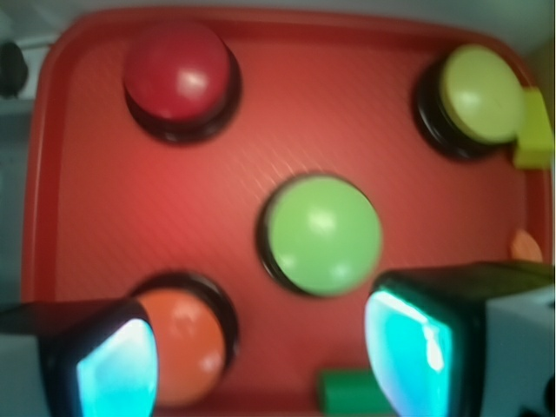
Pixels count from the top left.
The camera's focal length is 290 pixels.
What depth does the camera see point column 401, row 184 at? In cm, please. Looks like 21.5 cm.
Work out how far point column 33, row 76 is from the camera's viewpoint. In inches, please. About 8.6 in.
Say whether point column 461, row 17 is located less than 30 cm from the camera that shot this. Yes
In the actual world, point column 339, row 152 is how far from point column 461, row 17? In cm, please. Straight line: 14.3 cm.
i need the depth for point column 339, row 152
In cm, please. 21.6 cm or so.
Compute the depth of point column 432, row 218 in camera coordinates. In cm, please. Depth: 21.4 cm.
